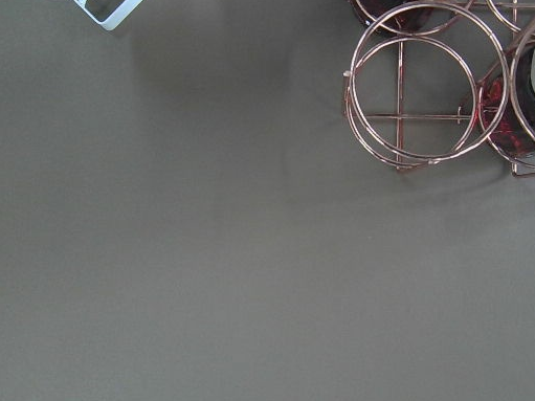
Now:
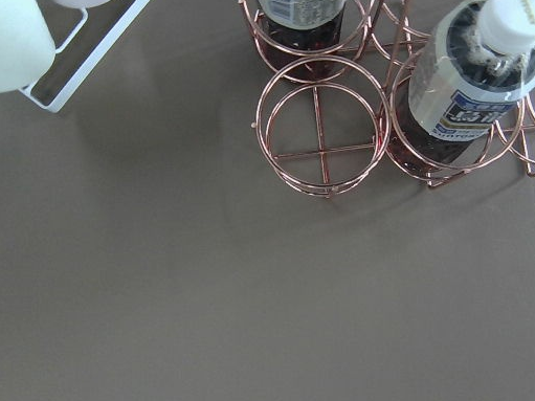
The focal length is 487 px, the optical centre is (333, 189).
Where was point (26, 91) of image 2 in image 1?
[80, 1]
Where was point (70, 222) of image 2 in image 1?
[113, 154]
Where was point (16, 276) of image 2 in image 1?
[48, 205]
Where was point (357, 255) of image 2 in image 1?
[420, 238]
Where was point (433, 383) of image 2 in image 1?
[483, 388]
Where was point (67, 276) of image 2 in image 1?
[103, 213]
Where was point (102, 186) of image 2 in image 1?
[151, 120]
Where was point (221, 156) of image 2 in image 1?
[285, 105]
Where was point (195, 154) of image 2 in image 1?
[257, 99]
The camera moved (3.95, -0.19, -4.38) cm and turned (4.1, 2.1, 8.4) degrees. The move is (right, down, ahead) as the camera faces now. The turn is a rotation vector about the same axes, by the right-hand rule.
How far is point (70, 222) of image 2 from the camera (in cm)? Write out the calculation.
Match in image 1: (113, 154)
Lens distortion: small
Without the rotation = (113, 154) rotated by (-4.1, -2.1, -8.4) degrees = (91, 223)
Shift in x = 91 − 70 = 21 px
Pixels from centre = 91 − 333 = -242 px
Depth = (focal length × move right − pixels from centre × move ahead) / shift = (487 × 3.95 − (-242) × (-4.38)) / 21 = (1923.65 − 1059.96) / 21 = 863.69 / 21 = 41.1 cm
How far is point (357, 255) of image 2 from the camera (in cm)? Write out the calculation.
Match in image 1: (420, 238)
Lens distortion: small
Without the rotation = (420, 238) rotated by (-4.1, -2.1, -8.4) degrees = (411, 261)
Shift in x = 411 − 357 = 54 px
Pixels from centre = 411 − 333 = 78 px
Depth = (focal length × move right − pixels from centre × move ahead) / shift = (487 × 3.95 − 78 × (-4.38)) / 54 = (1923.65 − (-341.64)) / 54 = 2265.29 / 54 = 41.9 cm
